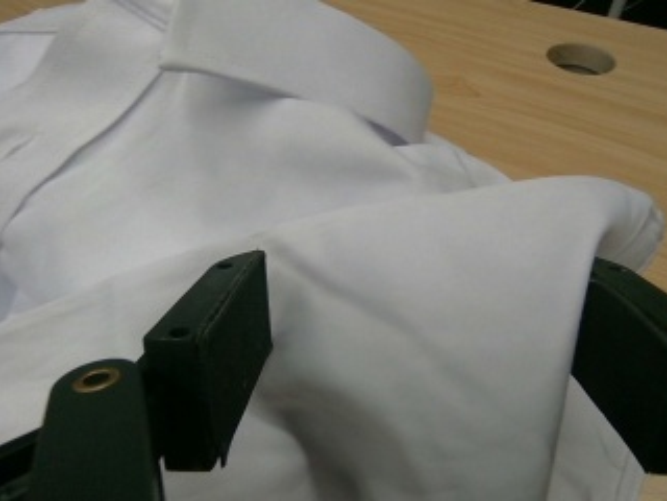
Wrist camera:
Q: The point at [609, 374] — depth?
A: 7.8 centimetres or so.
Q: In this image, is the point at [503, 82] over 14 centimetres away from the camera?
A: yes
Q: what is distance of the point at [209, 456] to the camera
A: Close to 7.1 centimetres.
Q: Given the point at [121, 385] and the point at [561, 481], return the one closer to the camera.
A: The closer one is the point at [121, 385].
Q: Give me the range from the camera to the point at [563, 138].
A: That's 26.0 centimetres.
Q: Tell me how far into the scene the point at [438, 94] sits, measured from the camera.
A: It's roughly 29.8 centimetres from the lens.
